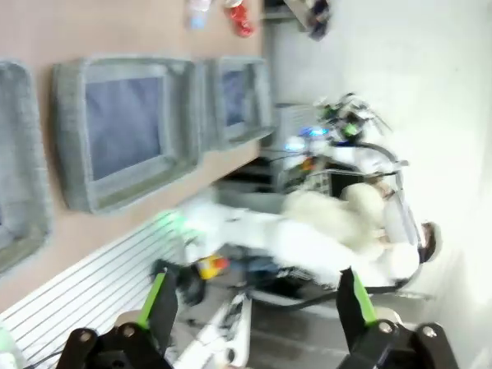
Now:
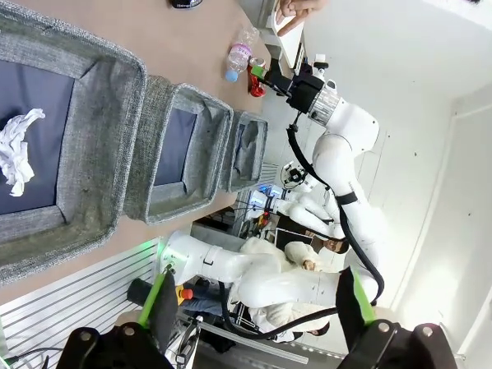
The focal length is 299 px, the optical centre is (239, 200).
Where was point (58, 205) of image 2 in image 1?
[3, 223]
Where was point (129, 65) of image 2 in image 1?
[12, 70]
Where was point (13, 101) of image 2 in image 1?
out of view
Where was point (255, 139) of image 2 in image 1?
[255, 83]
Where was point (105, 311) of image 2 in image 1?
[130, 299]
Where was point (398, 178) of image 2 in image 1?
[443, 98]
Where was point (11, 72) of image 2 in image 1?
out of view
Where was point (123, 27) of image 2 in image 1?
[21, 26]
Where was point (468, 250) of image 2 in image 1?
out of view
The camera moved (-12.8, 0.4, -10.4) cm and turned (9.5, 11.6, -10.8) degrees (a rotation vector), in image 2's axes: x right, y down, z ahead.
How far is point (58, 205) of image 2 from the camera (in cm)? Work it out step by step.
Match in image 1: (3, 223)
Lens distortion: too large to triangulate
Estimated depth ~ 33.2 cm
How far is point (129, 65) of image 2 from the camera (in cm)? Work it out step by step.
Match in image 1: (12, 70)
Lens distortion: too large to triangulate
Estimated depth ~ 29.8 cm
